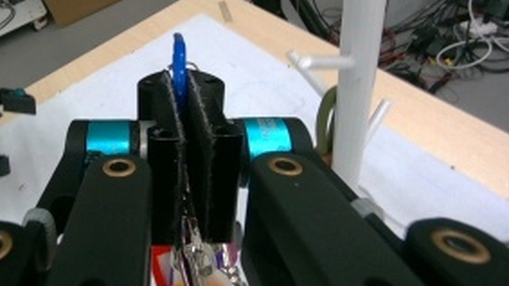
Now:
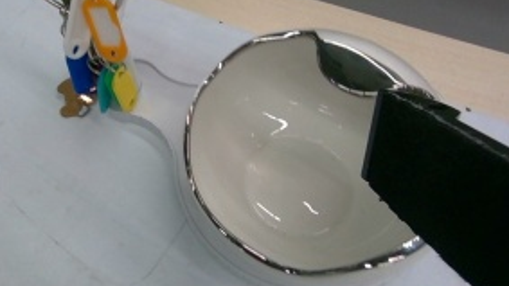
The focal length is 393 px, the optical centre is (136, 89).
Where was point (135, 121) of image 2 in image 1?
hidden
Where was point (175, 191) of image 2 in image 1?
out of view
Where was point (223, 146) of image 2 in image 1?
out of view
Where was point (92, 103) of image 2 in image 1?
hidden
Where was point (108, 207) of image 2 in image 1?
out of view
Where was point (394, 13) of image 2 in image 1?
out of view
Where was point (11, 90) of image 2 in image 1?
hidden
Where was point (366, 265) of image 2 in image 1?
out of view
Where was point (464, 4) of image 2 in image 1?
out of view
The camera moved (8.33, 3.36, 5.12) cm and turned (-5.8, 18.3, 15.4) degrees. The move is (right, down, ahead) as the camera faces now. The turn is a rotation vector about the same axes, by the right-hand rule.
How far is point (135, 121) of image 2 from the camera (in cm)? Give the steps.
In image 1: hidden, so can't triangulate
Estimated depth ≈ 32.5 cm
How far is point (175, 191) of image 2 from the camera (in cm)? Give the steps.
In image 1: out of view, so can't triangulate
Estimated depth ≈ 28.9 cm
